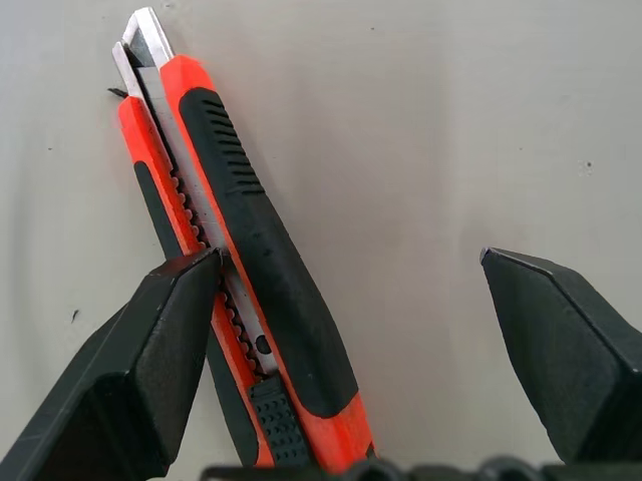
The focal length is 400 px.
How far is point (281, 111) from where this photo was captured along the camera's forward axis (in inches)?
4.56

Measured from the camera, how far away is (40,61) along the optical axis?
0.377ft

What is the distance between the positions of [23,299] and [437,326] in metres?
0.119

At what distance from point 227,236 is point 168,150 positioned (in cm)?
3.3

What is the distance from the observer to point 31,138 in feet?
0.375

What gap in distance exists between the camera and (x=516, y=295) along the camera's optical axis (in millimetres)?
87

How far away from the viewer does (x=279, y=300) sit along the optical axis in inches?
3.59

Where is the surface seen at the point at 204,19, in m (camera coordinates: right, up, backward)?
(-0.034, 0.065, -0.115)

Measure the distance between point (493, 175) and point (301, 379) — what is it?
82mm

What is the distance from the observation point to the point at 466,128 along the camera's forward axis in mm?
120

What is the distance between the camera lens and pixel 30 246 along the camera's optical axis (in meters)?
0.113

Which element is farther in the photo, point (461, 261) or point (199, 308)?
point (461, 261)

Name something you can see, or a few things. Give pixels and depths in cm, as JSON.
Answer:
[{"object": "orange-black utility knife", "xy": [252, 261], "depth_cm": 9.5}]

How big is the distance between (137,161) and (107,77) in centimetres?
2.9

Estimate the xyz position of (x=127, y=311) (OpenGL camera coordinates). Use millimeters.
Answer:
(-33, -12, -68)

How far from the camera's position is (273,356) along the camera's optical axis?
3.94 inches

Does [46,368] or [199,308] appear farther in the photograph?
[46,368]

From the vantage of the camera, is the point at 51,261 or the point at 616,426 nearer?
the point at 616,426
